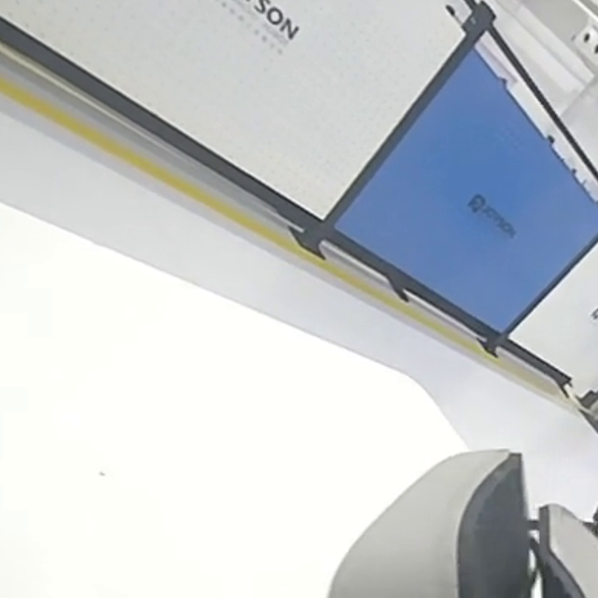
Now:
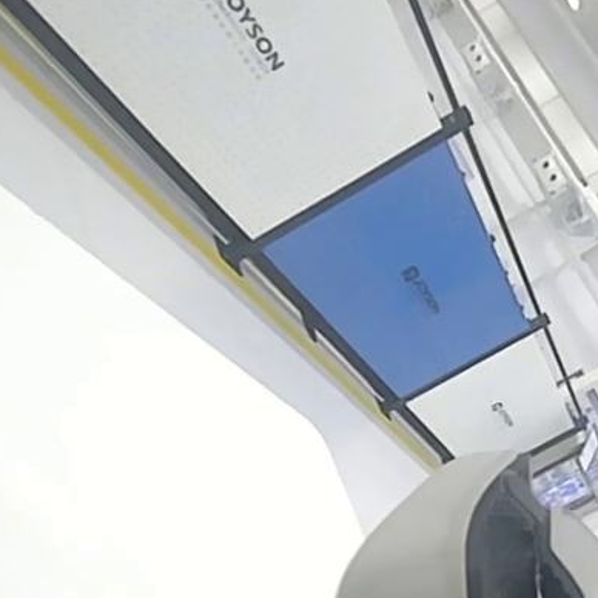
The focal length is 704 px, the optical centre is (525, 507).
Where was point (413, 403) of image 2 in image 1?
[515, 334]
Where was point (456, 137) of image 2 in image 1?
[484, 40]
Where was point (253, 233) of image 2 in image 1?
[321, 212]
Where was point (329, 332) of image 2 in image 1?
[417, 288]
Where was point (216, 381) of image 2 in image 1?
[305, 354]
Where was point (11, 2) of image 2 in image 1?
[47, 60]
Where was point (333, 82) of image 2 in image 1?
[350, 26]
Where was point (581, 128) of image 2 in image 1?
out of view
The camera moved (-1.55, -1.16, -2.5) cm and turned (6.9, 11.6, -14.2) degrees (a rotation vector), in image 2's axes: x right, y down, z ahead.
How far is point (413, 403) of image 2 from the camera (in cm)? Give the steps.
In image 1: (515, 334)
Lens distortion: small
Without the rotation = (515, 334) rotated by (-6.9, -11.6, 14.2) degrees = (406, 404)
Shift in x = 406 - 413 = -7 px, too small to triangulate
Estimated depth ≈ 373.6 cm
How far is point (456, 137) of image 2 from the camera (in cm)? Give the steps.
In image 1: (484, 40)
Lens distortion: small
Without the rotation = (484, 40) rotated by (-6.9, -11.6, 14.2) degrees = (448, 134)
Shift in x = 448 - 456 = -8 px, too small to triangulate
Estimated depth ≈ 250.6 cm
